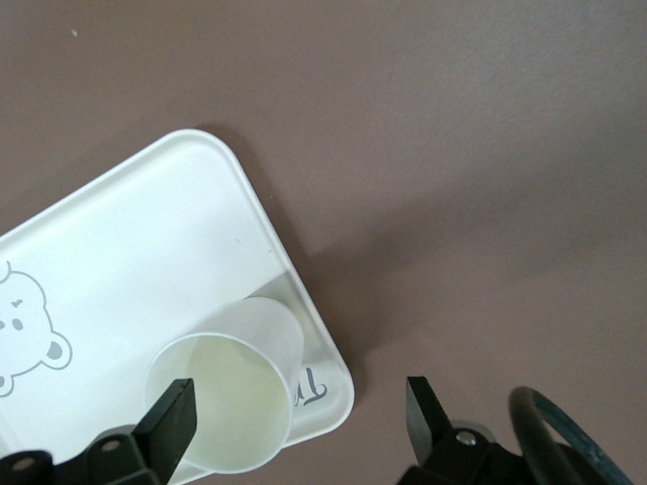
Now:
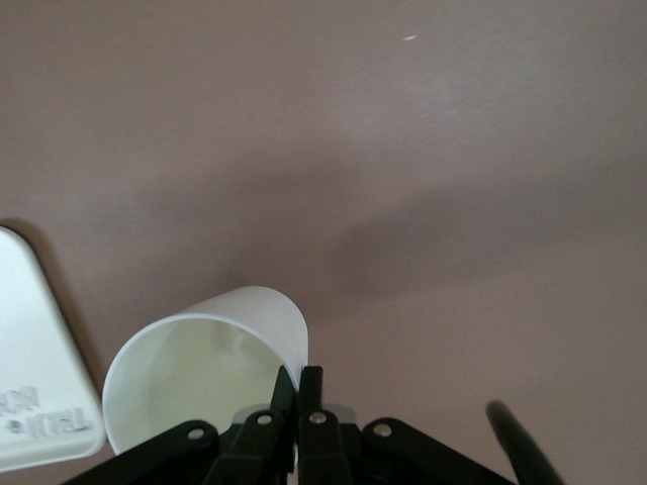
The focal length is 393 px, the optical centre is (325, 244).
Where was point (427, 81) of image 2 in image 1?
out of view
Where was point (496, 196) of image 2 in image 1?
out of view
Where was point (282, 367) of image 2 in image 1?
on the gripper
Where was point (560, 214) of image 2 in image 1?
out of view
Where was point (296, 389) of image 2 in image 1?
on the gripper
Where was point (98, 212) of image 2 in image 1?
[313, 86]
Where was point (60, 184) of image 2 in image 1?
[261, 62]
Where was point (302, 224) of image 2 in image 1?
[601, 27]
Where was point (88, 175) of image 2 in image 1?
[296, 39]
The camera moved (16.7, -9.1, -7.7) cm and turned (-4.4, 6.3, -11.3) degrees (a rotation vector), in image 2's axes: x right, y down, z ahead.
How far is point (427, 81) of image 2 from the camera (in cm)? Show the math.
Match in image 1: out of view, so can't triangulate
Depth ≈ 26.6 cm
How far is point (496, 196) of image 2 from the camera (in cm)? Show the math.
Match in image 1: out of view, so can't triangulate
Depth ≈ 28.2 cm
